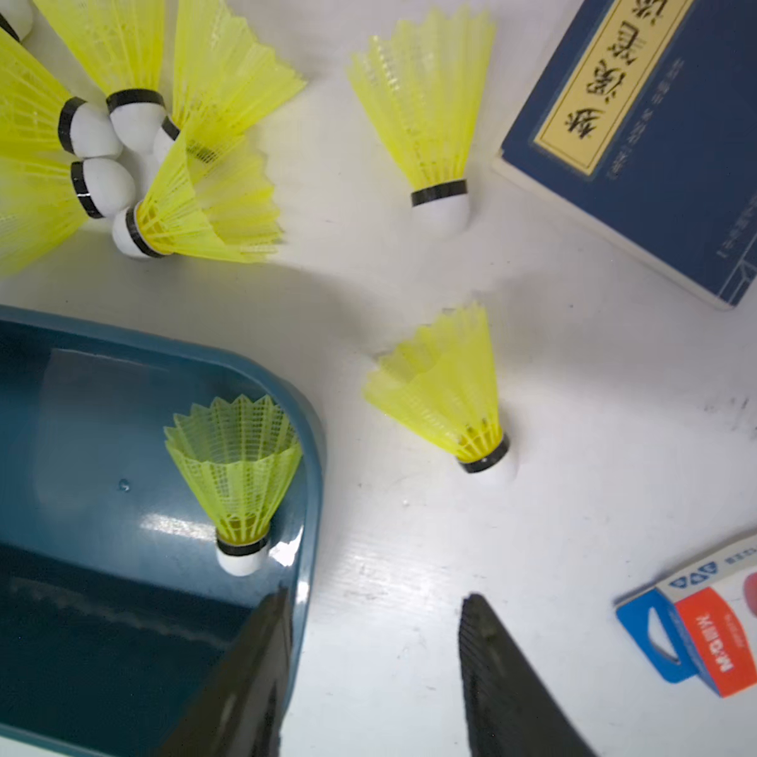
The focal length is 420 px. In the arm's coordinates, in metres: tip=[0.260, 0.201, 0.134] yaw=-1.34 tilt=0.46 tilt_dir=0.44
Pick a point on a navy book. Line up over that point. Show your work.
Navy book: at (704, 132)
Where the gripper would land: (389, 478)
Gap right in the picture ~ 0.143 m
Gap up in the picture ~ 0.153 m
Picture right, in the arm's axes = (cos(yaw), sin(yaw)) = (cos(-1.34), sin(-1.34)) = (0.229, -0.973)
Picture up, in the arm's axes = (-sin(yaw), cos(yaw)) = (0.973, 0.229)
Move = gap right * picture right + gap up * picture up = 0.143 * (0.229, -0.973) + 0.153 * (0.973, 0.229) = (0.182, -0.104) m
Goal = tip + move = (0.260, 0.201) + (0.182, -0.104) = (0.442, 0.097) m
Length of the move = sqrt(0.182**2 + (-0.104)**2) = 0.210 m
Lined up to begin with (within 0.02 m)? 0.210 >= 0.02, so no
